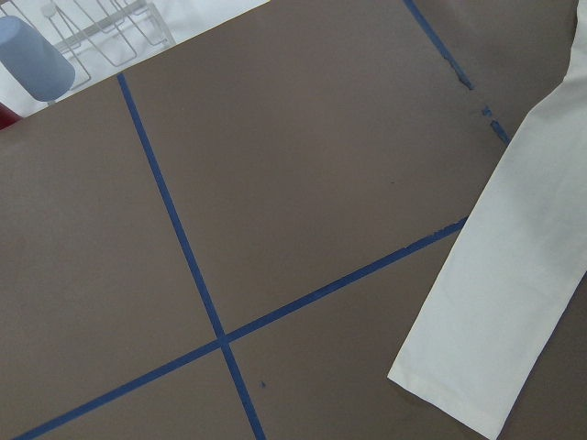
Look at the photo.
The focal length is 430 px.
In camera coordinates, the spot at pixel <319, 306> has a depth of 48.3 centimetres.
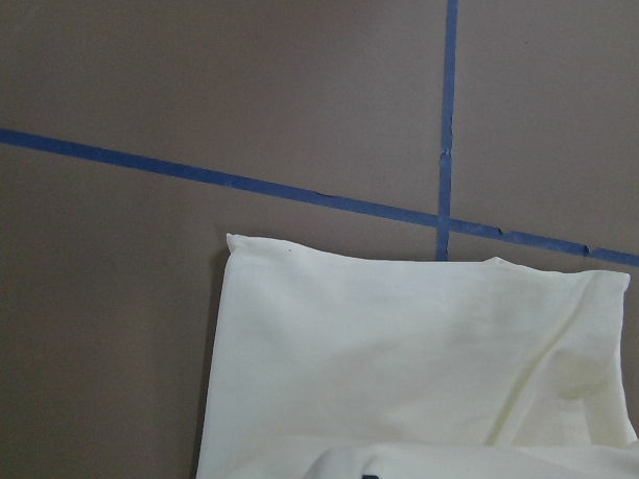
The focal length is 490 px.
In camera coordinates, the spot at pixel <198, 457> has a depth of 30.3 centimetres.
